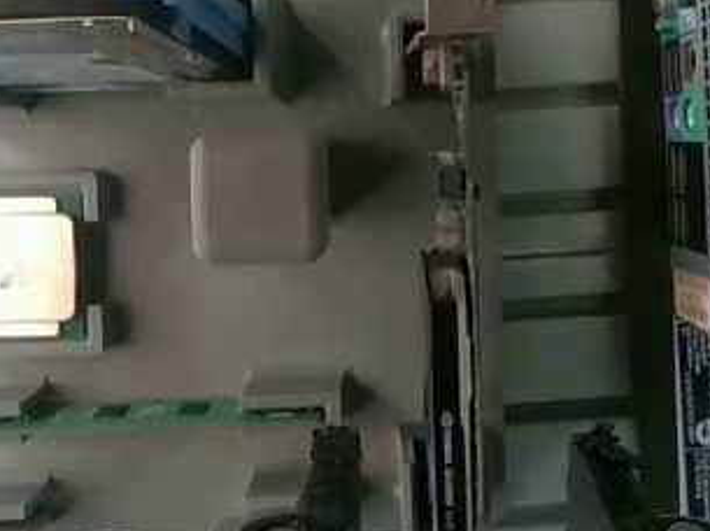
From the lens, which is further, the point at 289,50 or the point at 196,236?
the point at 289,50

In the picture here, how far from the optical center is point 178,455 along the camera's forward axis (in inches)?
13.94

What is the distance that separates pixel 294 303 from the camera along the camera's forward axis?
1.134 ft

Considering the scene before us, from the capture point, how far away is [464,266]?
0.269 metres

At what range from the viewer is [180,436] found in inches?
13.89

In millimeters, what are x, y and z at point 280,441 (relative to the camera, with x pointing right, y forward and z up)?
(-27, 350, -64)

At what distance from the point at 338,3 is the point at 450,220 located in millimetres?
109

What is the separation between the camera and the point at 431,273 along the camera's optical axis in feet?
0.891

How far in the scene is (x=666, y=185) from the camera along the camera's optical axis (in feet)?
1.050

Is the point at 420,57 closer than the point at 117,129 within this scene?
Yes

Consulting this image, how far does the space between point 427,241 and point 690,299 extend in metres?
0.096

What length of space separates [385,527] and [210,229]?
190 mm

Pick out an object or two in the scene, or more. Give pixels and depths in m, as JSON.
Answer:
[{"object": "gpu", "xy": [450, 387], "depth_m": 0.270}, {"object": "tray", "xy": [147, 303], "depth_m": 0.347}]

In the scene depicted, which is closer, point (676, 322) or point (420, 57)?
point (420, 57)

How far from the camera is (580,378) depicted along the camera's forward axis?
0.348 meters

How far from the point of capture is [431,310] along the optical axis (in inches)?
10.54

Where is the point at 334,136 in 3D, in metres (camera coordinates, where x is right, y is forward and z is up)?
(-0.007, 0.338, 0.048)

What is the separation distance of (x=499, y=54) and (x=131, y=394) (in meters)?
0.186
